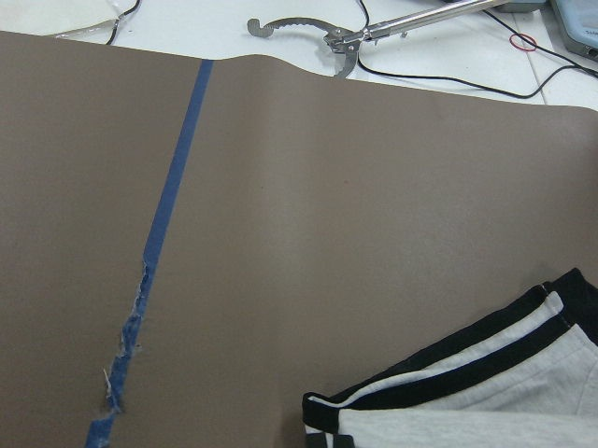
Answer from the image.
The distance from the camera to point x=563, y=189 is 34.0cm.
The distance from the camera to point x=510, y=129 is 37.1cm.
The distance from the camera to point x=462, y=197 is 32.4cm.
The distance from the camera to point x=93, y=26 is 54.4cm.
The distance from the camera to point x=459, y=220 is 31.1cm.
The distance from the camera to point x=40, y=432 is 21.0cm.
